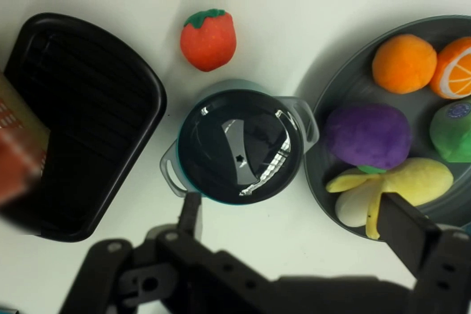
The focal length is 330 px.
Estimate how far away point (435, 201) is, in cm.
40.5
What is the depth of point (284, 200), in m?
0.416
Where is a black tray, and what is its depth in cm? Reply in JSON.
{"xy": [152, 116], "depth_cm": 34.3}
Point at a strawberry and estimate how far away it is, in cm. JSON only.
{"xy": [208, 42], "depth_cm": 29.8}
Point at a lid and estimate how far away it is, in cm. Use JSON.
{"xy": [217, 152], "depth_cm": 29.1}
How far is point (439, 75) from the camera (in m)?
0.318
